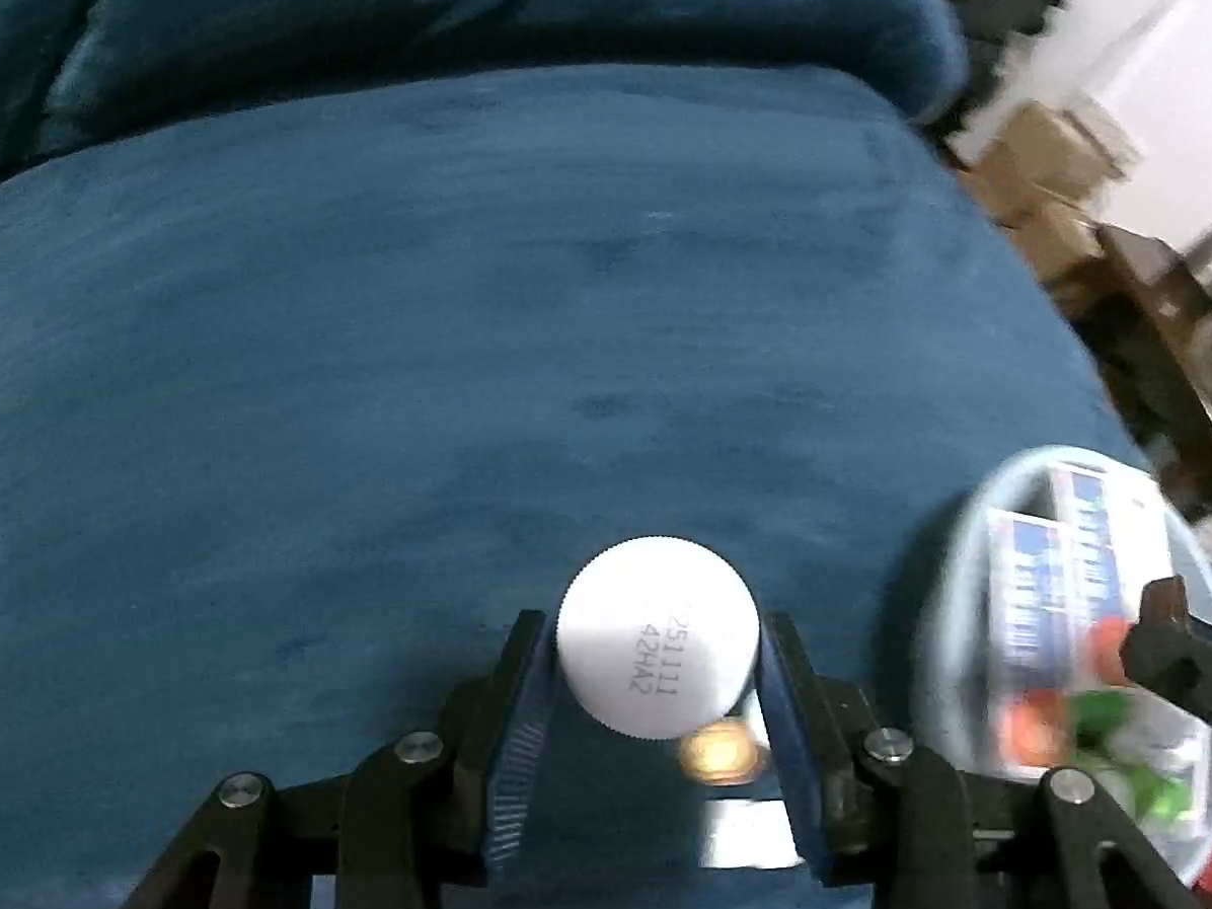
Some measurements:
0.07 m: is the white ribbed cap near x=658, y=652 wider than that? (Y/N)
N
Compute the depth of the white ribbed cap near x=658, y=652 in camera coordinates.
0.103 m
